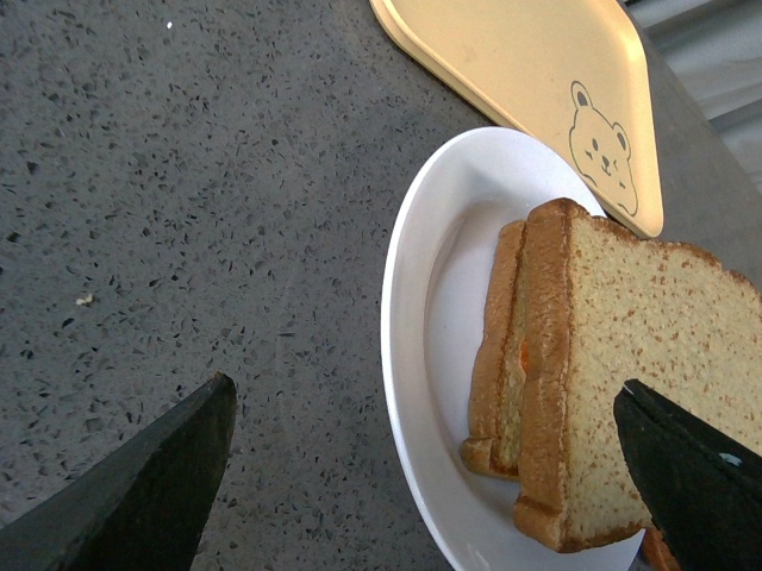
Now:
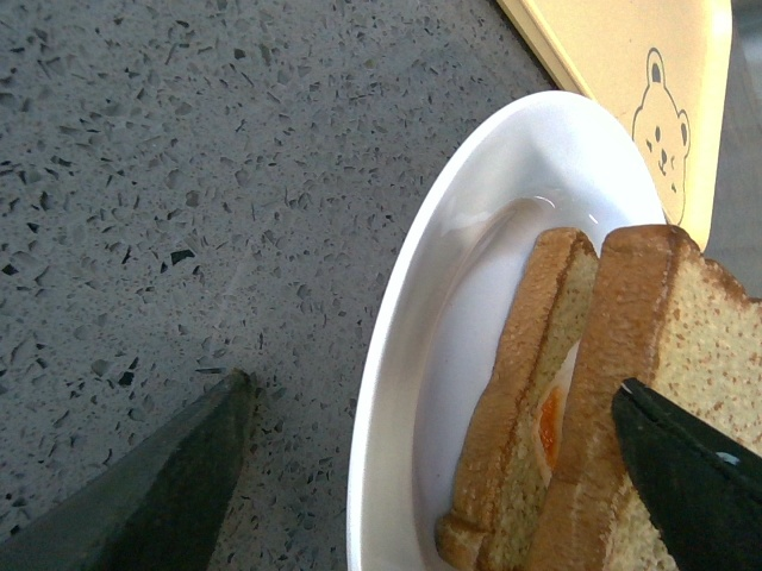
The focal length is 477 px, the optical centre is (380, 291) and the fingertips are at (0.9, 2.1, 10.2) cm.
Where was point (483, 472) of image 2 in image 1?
[486, 400]
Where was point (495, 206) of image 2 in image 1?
[453, 213]
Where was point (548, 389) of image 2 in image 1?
[523, 335]
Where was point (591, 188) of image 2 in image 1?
[527, 190]
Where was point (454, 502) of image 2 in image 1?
[470, 430]
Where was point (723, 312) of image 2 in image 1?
[617, 249]
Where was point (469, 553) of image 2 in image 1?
[484, 454]
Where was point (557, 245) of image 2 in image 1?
[512, 234]
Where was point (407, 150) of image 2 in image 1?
[390, 184]
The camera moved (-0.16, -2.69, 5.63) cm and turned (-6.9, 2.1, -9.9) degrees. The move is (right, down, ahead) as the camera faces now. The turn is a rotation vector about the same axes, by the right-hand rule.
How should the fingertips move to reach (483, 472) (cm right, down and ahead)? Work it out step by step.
Match in image 1: (486, 400)
Lens distortion: small
With the camera's turn undone = (486, 400) rotated by (6.9, -2.1, 9.9) degrees = (451, 355)
Disparity in y = 355 - 472 = -117 px
Pixels from centre = 355 - 291 = 64 px
Depth = (focal length * move down - pixels from centre * move ahead) / disparity = (477 * (-2.69) - 64 * 5.63) / (-117) = (-1283.13 - 360.32) / (-117) = -1643.45 / (-117) = 14.0 cm
Right of the camera = (x - centre x) * depth / focal length = (483 - 380) * 14.0 / 477 = 3.0 cm
Down from the camera = (y - centre y) * depth / focal length = (472 - 291) * 14.0 / 477 = 5.3 cm
Offset = (right, down, depth) - fingertips = (3.0, 5.3, 14.0) - (0.9, 2.1, 10.2) = (2.1, 3.2, 3.8) cm
Between the fingers? no
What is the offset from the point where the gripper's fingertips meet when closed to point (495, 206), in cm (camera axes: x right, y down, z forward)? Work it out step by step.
Match in image 1: (453, 213)
Lens distortion: small
With the camera's turn undone = (453, 213) rotated by (6.9, -2.1, 9.9) degrees = (454, 166)
Disparity in x = 454 - 495 = -41 px
Pixels from centre = 454 - 380 = 74 px
Depth = (focal length * move right - pixels from centre * move ahead) / disparity = (477 * (-0.16) - 74 * 5.63) / (-41) = (-76.32 - 416.62) / (-41) = -492.94 / (-41) = 12.0 cm
Right of the camera = (x - centre x) * depth / focal length = (495 - 380) * 12.0 / 477 = 2.9 cm
Down from the camera = (y - centre y) * depth / focal length = (206 - 291) * 12.0 / 477 = -2.1 cm
Offset = (right, down, depth) - fingertips = (2.9, -2.1, 12.0) - (0.9, 2.1, 10.2) = (2.0, -4.2, 1.8) cm
Between the fingers? no
